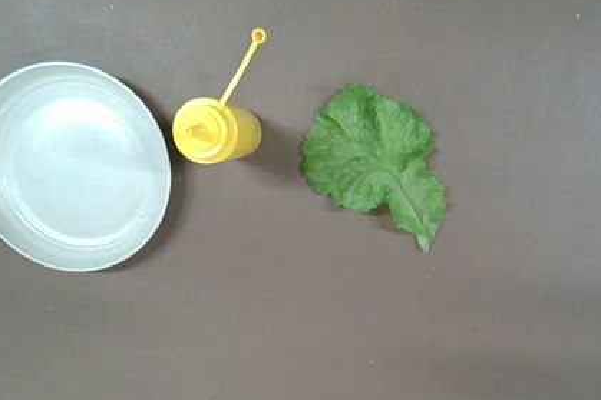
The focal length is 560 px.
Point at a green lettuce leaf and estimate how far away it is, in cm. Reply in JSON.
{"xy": [367, 144], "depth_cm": 52.0}
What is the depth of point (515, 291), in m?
0.560
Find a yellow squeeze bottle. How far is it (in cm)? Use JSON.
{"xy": [214, 132], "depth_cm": 38.9}
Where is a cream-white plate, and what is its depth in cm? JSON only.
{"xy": [68, 155], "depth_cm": 54.2}
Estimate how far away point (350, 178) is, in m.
0.529
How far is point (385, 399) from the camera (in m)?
0.589
